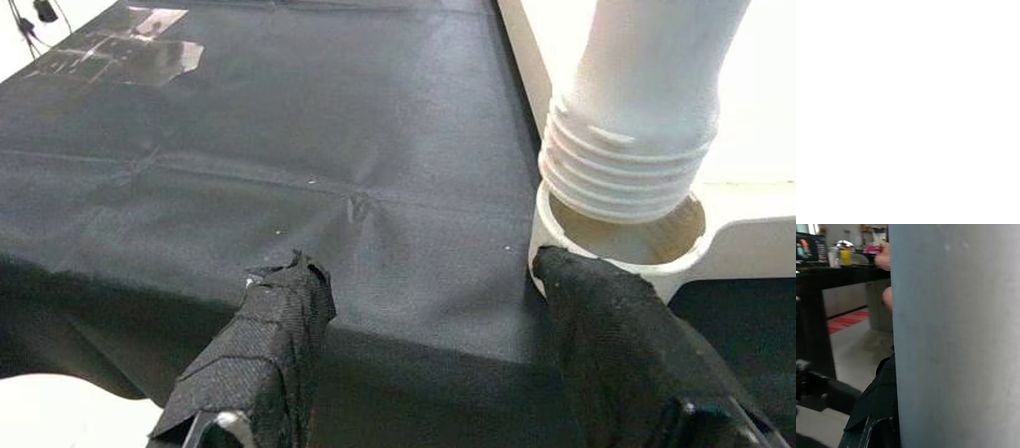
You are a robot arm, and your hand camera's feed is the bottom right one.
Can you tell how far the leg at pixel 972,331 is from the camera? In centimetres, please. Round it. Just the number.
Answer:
5
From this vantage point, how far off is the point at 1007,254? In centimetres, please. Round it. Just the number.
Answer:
4
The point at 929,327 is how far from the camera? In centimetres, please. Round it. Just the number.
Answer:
5
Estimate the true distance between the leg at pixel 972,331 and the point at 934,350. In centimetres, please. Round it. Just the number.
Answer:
1
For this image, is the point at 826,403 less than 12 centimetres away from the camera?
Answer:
nope
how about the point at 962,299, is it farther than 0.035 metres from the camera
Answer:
yep
